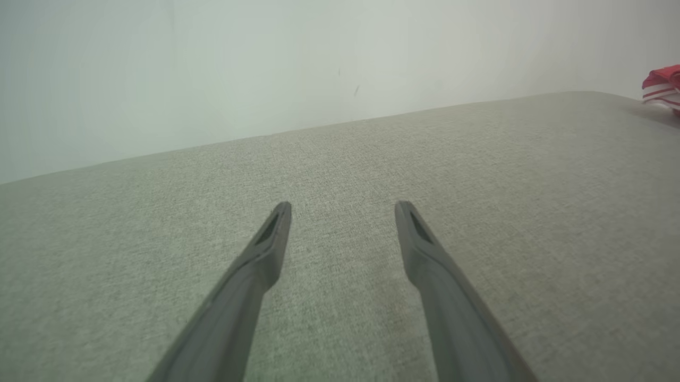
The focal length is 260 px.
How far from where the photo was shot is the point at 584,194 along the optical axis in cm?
17.7

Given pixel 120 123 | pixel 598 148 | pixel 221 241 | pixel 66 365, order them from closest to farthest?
pixel 66 365, pixel 221 241, pixel 598 148, pixel 120 123

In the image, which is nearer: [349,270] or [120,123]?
[349,270]

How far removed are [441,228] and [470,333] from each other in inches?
3.89

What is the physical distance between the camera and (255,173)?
0.213 meters

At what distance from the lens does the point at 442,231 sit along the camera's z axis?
0.152 meters

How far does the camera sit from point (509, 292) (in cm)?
12.2

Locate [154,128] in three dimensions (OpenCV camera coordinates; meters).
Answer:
(-0.301, -0.121, 0.414)

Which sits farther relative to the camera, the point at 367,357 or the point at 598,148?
the point at 598,148

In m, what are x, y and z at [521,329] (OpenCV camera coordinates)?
(0.079, 0.055, 0.108)

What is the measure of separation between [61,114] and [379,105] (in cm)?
52.2

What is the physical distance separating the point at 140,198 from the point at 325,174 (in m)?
0.140

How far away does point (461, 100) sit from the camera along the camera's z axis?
0.574 meters

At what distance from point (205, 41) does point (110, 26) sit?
11.9 centimetres

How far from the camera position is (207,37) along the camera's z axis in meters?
0.374

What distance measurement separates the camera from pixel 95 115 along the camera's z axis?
377 millimetres

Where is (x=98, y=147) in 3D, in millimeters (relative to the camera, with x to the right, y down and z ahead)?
(-385, -89, 399)

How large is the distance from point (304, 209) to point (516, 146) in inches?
8.30

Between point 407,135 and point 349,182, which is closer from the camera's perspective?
point 349,182

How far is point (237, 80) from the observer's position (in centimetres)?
41.7

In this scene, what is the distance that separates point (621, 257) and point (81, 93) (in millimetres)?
606

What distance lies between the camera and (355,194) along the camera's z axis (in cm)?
18.1

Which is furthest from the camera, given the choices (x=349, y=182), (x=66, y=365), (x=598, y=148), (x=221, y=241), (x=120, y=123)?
(x=120, y=123)
